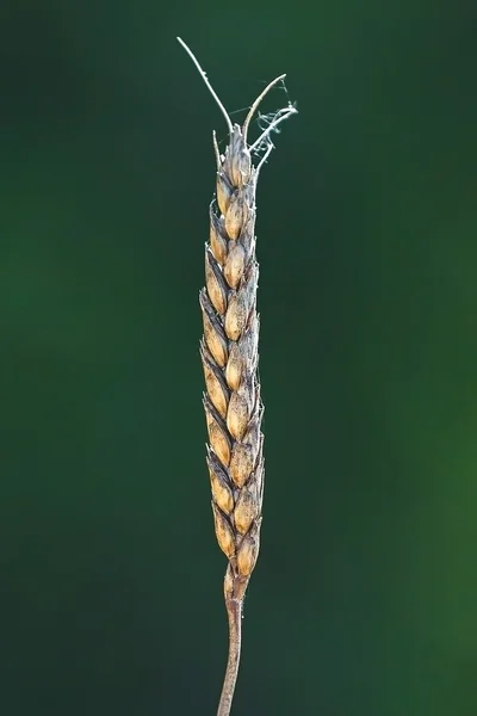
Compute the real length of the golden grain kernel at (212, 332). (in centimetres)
The estimated length of the golden grain kernel at (212, 332) is 1.1 cm.

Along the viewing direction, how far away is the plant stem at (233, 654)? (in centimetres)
Relative to the camera, the plant stem at (233, 654) sits at a depth of 20.1 cm.

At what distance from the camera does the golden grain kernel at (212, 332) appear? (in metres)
The golden grain kernel at (212, 332) has a depth from the camera of 0.208 m.

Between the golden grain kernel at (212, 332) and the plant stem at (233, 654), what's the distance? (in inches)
A string stretched from the golden grain kernel at (212, 332) to the plant stem at (233, 654) would measure 1.7 in.

